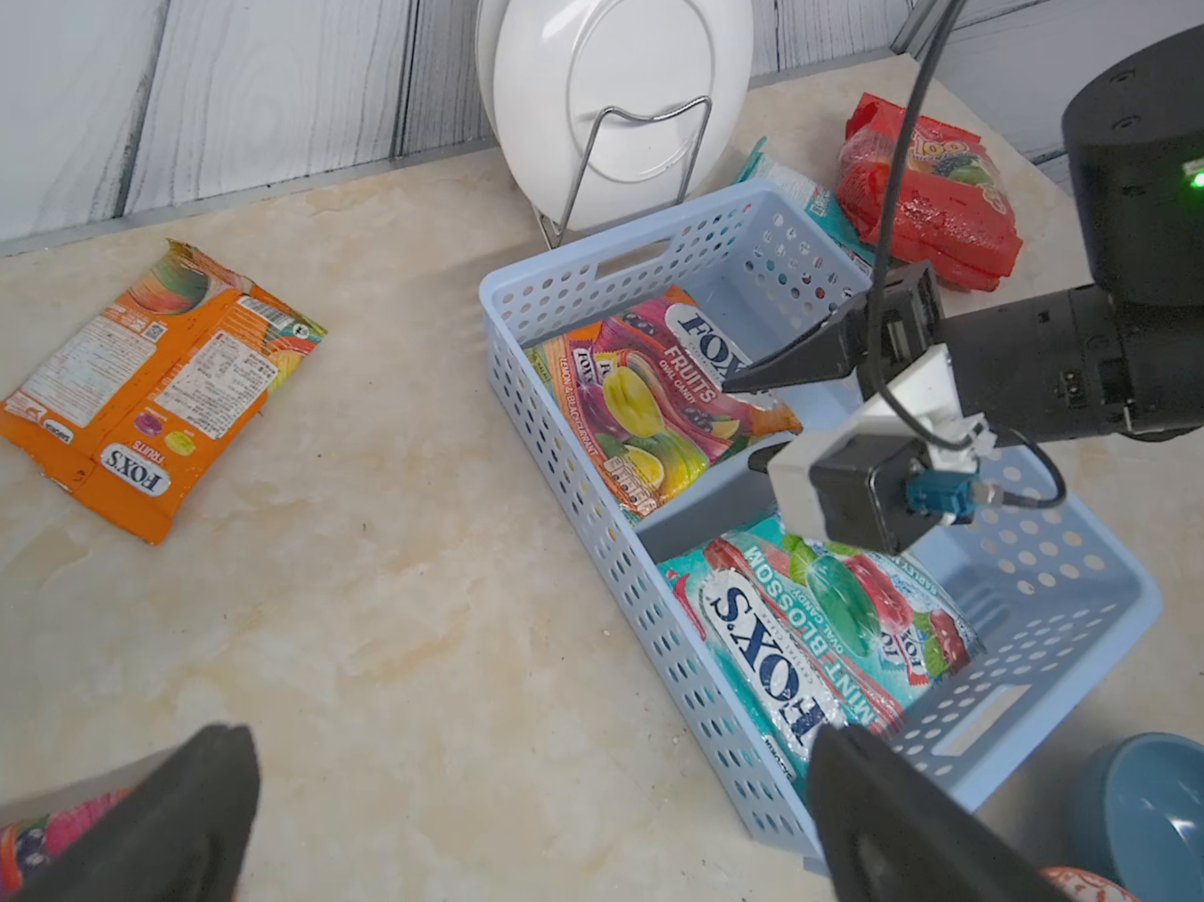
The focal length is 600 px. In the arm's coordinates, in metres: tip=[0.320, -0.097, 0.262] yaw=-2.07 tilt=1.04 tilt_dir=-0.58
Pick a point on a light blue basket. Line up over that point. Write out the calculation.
Light blue basket: pixel (1050, 586)
Going straight down, the gripper lands at: (454, 786)
Offset right in the picture ≈ 0.354 m
Offset up in the picture ≈ 0.095 m
Picture right, in the arm's axes = (cos(yaw), sin(yaw)) = (cos(-2.07), sin(-2.07)) = (-0.479, -0.878)
Picture up, in the arm's axes = (-sin(yaw), cos(yaw)) = (0.878, -0.479)
Move = offset right · picture right + offset up · picture up = 0.354 · (-0.479, -0.878) + 0.095 · (0.878, -0.479) = (-0.086, -0.356) m
Target = tip + move = (0.320, -0.097) + (-0.086, -0.356) = (0.234, -0.453) m
Distance to move = √((-0.086)² + (-0.356)²) = 0.366 m
Lined up already (within 0.02 m)? 0.366 ≥ 0.02, so no
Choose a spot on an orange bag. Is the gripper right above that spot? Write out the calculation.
Orange bag: pixel (140, 401)
Going straight down, the gripper lands at: (454, 786)
Offset right in the picture ≈ -0.199 m
Offset up in the picture ≈ 0.185 m
Picture right, in the arm's axes = (cos(yaw), sin(yaw)) = (cos(-2.07), sin(-2.07)) = (-0.479, -0.878)
Picture up, in the arm's axes = (-sin(yaw), cos(yaw)) = (0.878, -0.479)
Move = offset right · picture right + offset up · picture up = -0.199 · (-0.479, -0.878) + 0.185 · (0.878, -0.479) = (0.258, 0.086) m
Target = tip + move = (0.320, -0.097) + (0.258, 0.086) = (0.578, -0.011) m
Distance to move = √(0.258² + 0.086²) = 0.272 m
Lined up (within 0.02 m)? 0.272 ≥ 0.02, so no
